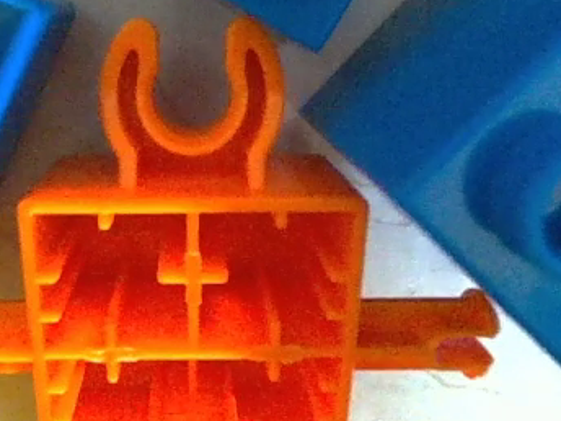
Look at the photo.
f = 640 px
Taking depth into account, what's the distance between the upturned orange brick at (193,332) and the point at (129,371), in cm? Answer: 1.6 cm
Compute the depth of the upturned orange brick at (193,332) in camera coordinates. [cm] Answer: 6.2 cm
Find the distance between the point at (129,371) and the camera. [cm] Answer: 7.3 cm
In this image, is the point at (450,343) over 20 cm away from the camera? (yes/no) Answer: no
I'm checking: the point at (51,198) further than 12 cm from the camera? (yes/no) Answer: no
Distance of the point at (297,319) from the lens, in cm? Answer: 6.7 cm
I'd like the distance from the camera to the point at (114,255). [cm] Answer: 7.2 cm
What's the distance between the point at (51,198) and the point at (160,320), in cm? Answer: 1.7 cm
